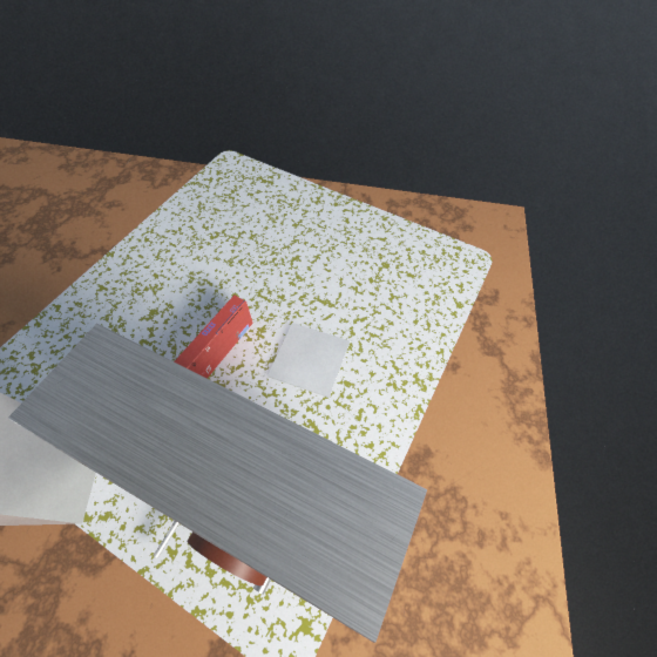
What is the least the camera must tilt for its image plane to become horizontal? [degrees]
Approx. 30°.
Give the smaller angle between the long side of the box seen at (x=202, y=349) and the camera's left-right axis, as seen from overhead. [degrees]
Approx. 59°.
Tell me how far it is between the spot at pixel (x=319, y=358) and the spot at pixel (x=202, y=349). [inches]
Approx. 4.3 inches.
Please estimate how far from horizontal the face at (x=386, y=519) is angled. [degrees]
Approx. 0°.
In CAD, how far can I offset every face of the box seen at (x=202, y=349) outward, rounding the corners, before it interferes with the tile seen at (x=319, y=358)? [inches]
Approx. 1.5 inches.
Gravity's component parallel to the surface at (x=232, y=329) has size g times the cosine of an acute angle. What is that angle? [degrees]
Approx. 0°.
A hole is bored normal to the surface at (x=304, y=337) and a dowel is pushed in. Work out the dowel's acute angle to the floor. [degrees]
Approx. 90°.
